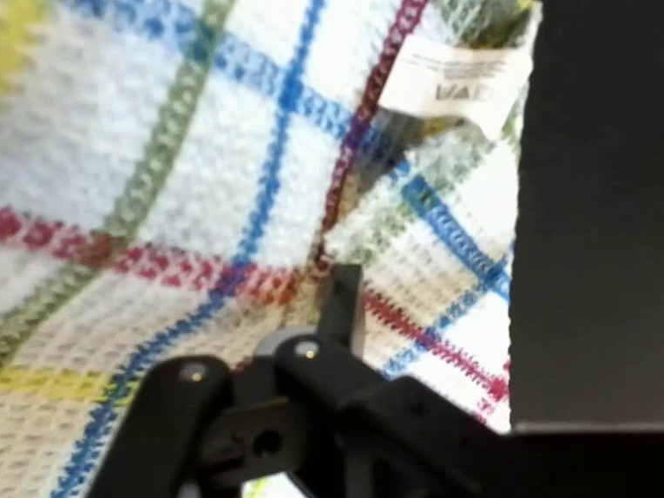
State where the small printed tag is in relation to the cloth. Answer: The tag is attached at the edge of the cloth, near the top right of the view.
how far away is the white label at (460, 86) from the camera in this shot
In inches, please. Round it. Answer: 6
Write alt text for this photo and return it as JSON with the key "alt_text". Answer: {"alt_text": "A black robotic gripper over a white woven cloth with blue, red, green and yellow stripes, beside a dark surface."}
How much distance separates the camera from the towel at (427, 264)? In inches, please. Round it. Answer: 7
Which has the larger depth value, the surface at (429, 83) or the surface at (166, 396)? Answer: surface at (429, 83)
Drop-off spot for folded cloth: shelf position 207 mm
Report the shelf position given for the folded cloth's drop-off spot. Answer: The drop-off spot's shelf position is 207 mm.
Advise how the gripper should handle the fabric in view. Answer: Pinch a fold of the soft fabric firmly and lift it slowly so it doesn't slip or snag.
